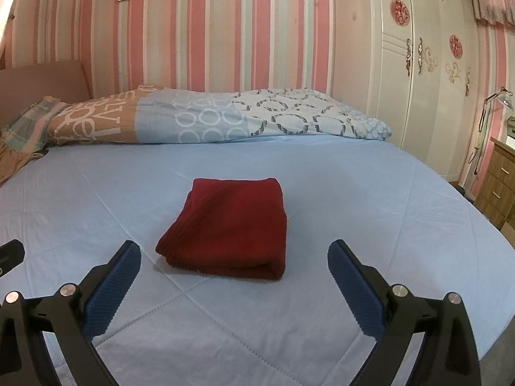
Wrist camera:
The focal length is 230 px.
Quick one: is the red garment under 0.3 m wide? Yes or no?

Yes

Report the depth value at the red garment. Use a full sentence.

As far as I can tell, the red garment is 0.382 m from the camera.

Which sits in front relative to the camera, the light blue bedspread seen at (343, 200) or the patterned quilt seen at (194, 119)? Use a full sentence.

Out of the light blue bedspread and the patterned quilt, closest to the camera is the light blue bedspread.

